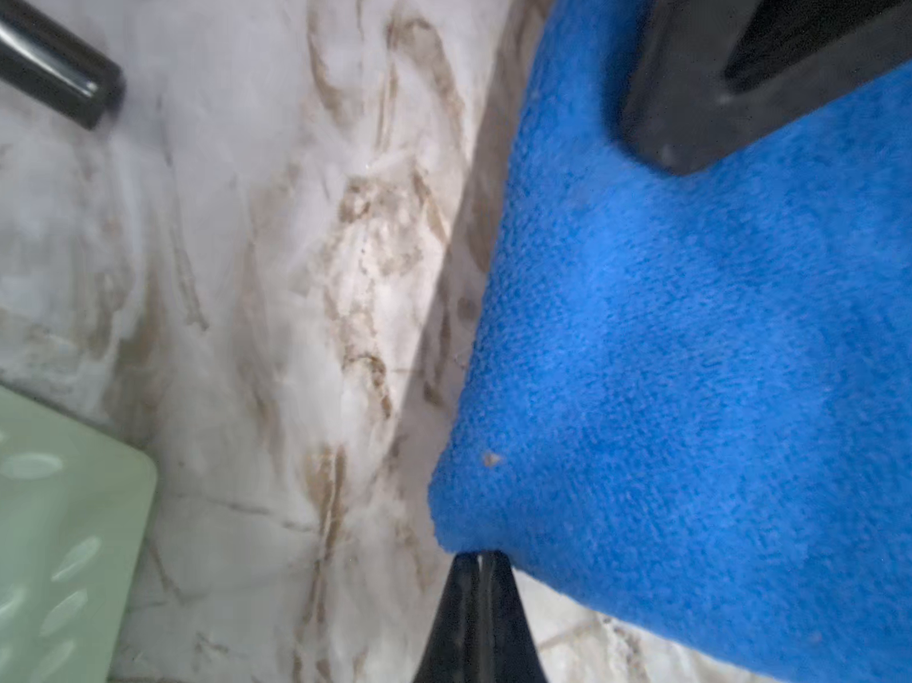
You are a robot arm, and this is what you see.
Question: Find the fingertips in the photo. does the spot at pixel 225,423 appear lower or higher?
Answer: Higher.

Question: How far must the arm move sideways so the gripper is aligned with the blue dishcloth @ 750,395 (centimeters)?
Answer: Right 5.4 cm.

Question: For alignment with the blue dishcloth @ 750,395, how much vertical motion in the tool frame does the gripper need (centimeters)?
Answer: Up 4.5 cm.

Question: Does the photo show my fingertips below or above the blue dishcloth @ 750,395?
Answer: Below.

